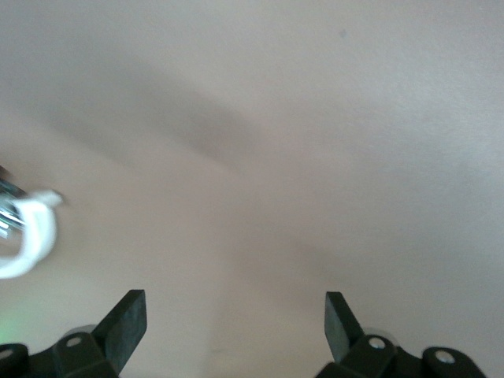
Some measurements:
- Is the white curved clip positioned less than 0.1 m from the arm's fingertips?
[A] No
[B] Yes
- A
